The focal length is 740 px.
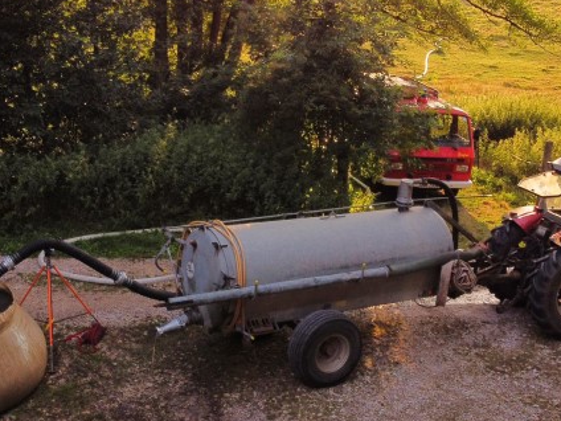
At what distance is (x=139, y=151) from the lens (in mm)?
13620

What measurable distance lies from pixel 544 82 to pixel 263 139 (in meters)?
21.8

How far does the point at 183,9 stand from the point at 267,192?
7580 millimetres

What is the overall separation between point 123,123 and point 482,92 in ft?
59.8

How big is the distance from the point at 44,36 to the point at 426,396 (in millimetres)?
10106

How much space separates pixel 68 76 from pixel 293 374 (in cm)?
860

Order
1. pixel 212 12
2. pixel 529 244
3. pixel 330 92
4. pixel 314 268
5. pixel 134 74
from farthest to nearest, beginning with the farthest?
pixel 212 12
pixel 134 74
pixel 330 92
pixel 529 244
pixel 314 268

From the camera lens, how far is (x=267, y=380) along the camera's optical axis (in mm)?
8558

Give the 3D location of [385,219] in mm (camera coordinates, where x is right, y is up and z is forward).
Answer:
(1317, -111, 9298)

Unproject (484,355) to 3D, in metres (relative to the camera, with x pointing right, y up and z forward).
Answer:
(2.63, -1.87, 9.51)

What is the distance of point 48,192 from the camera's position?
43.1ft

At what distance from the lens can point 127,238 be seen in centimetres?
1280

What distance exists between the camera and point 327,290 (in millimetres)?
8646

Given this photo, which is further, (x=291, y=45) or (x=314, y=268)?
(x=291, y=45)

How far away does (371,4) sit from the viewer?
1484cm

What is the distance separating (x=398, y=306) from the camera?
10841mm

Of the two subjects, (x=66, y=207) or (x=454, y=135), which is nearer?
(x=66, y=207)

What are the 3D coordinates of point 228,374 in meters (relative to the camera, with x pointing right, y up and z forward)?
(-0.62, -1.94, 8.64)

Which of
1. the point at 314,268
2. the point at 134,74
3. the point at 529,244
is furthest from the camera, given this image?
the point at 134,74

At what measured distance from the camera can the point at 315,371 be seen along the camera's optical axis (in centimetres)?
831

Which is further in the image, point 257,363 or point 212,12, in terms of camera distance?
point 212,12

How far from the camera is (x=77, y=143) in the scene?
14186mm

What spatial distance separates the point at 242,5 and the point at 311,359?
10.7 metres
